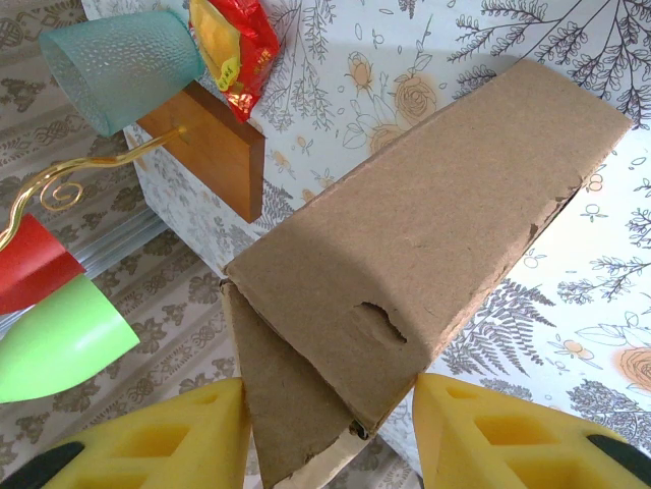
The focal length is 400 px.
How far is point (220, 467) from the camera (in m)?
0.068
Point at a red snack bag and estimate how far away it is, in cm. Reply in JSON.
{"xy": [236, 36], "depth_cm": 24.8}
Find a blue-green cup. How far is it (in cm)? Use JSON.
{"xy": [118, 66], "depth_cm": 27.6}
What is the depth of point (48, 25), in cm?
43.5
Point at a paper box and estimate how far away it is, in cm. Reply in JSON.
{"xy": [360, 287], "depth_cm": 9.5}
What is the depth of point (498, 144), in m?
0.130
